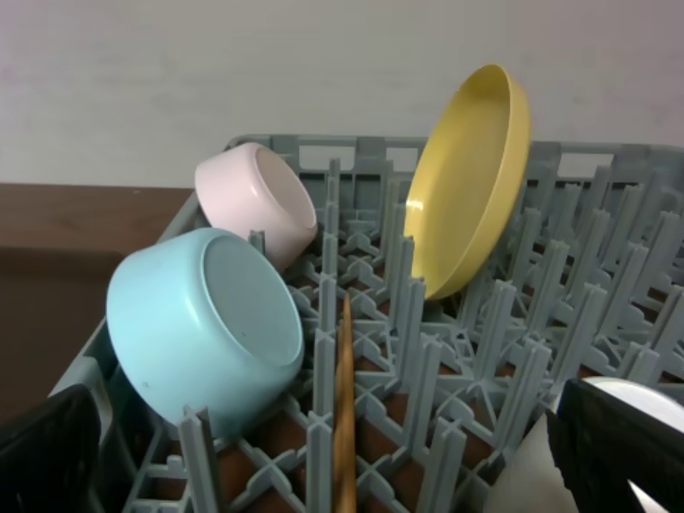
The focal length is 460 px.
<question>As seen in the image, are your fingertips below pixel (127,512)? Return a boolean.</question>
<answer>False.</answer>
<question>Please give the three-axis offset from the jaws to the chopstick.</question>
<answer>1.4 centimeters to the right, 12.8 centimeters down and 10.4 centimeters forward to get there.</answer>
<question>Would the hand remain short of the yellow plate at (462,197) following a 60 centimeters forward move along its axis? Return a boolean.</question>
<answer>false</answer>
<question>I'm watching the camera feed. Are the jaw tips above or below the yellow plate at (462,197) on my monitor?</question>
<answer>The jaw tips appear below the yellow plate at (462,197) in the photo.</answer>
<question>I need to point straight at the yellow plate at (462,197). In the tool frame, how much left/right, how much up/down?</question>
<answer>In the gripper frame, pointing the fingers straight at the yellow plate at (462,197) calls for a shift of 11.4 centimeters to the right and 4.1 centimeters down.</answer>
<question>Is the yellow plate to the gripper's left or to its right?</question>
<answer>For the yellow plate, it's right.</answer>
